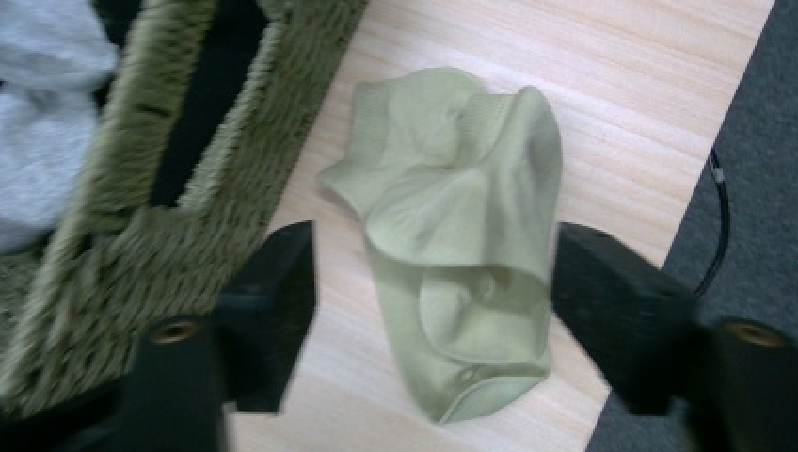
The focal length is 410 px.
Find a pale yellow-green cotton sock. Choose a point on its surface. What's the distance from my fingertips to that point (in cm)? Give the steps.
Where the fingertips would meet: pixel (430, 249), depth ~ 11.2 cm
Pale yellow-green cotton sock: pixel (424, 151), depth ~ 20.8 cm
Forward = object depth - fingertip depth = 20.8 - 11.2 = 9.6 cm
Right of the fingertips ~ 0.5 cm
Down from the fingertips ~ -4.4 cm
Straight-line distance = sqrt(forward**2 + right**2 + down**2) = sqrt(9.6**2 + 0.5**2 + (-4.4)**2) = 10.6 cm
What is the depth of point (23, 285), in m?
0.23
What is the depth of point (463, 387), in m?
0.20
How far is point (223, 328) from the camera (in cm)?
6.9
